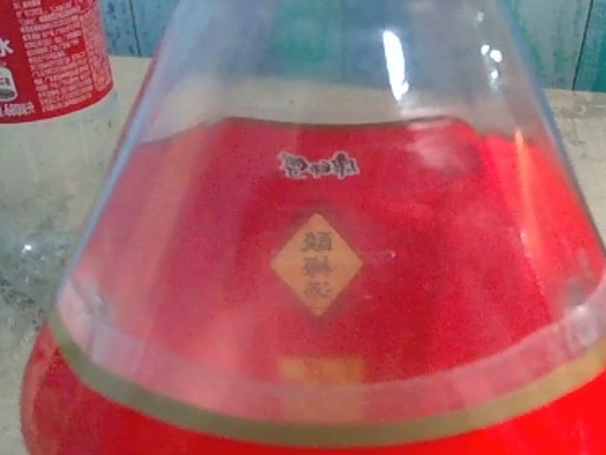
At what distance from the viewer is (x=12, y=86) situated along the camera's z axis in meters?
0.25

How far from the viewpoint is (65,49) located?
25.5 cm

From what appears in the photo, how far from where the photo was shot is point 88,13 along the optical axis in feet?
0.86

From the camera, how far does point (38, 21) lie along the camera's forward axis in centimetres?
24.4

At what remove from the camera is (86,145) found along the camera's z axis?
0.29 m

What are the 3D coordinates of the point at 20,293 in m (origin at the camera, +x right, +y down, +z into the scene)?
(-0.147, 0.034, 0.337)

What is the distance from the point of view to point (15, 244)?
32.6 cm

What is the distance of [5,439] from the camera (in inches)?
10.09

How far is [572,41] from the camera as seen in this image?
625 millimetres

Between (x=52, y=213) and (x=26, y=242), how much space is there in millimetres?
31

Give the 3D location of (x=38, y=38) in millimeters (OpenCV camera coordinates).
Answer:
(-100, -72, 247)

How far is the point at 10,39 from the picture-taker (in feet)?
0.80

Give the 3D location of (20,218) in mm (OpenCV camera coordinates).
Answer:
(-133, -4, 304)
